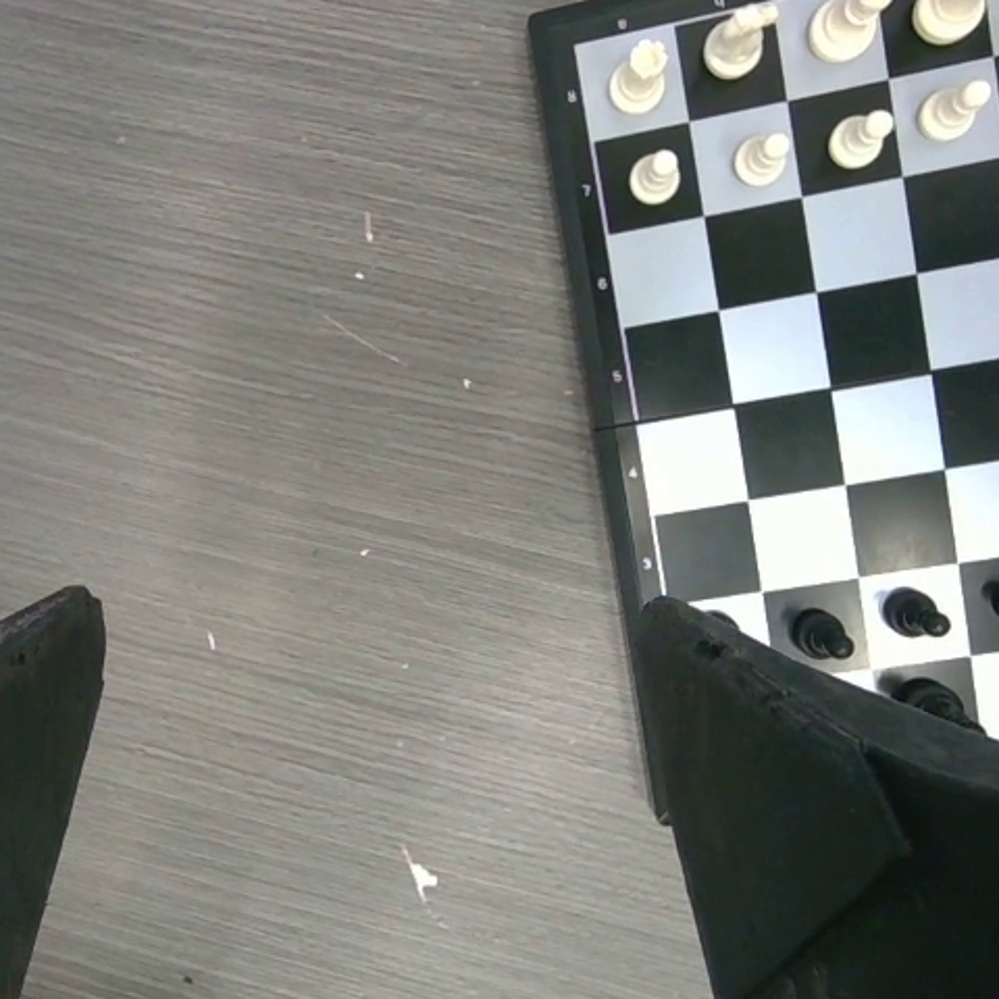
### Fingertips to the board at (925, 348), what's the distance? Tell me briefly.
approx 23.9 cm

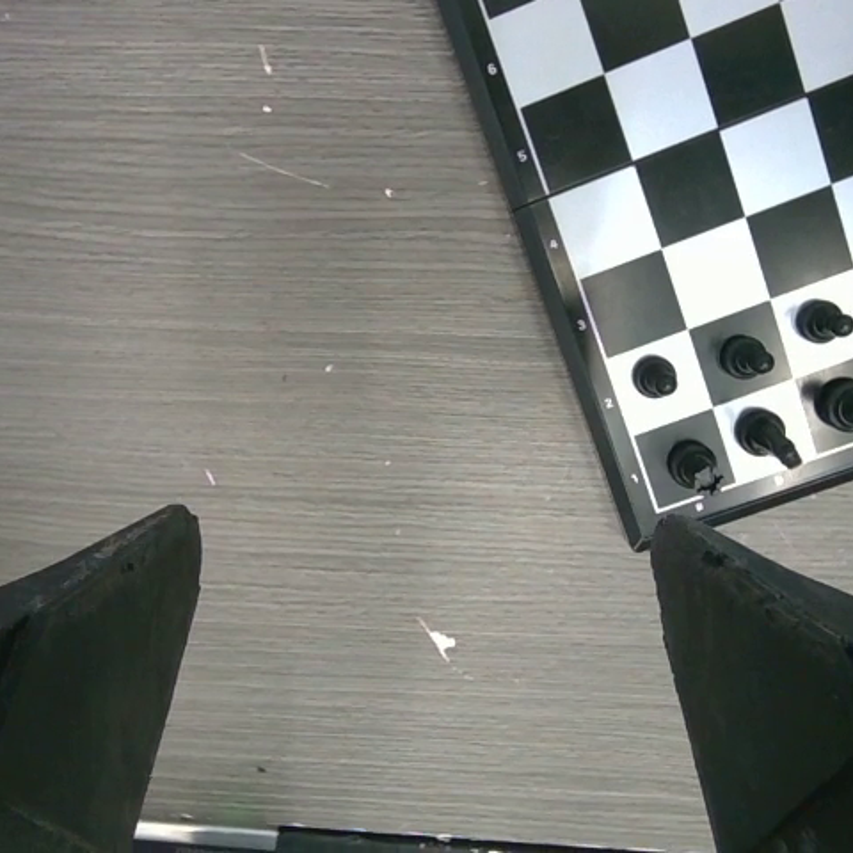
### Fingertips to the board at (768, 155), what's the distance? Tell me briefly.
approx 20.7 cm

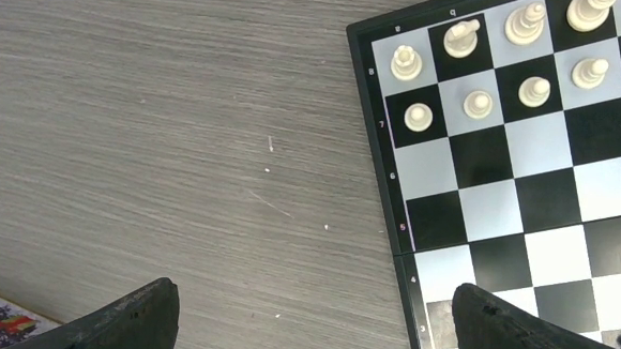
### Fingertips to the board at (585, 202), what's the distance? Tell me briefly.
approx 18.8 cm

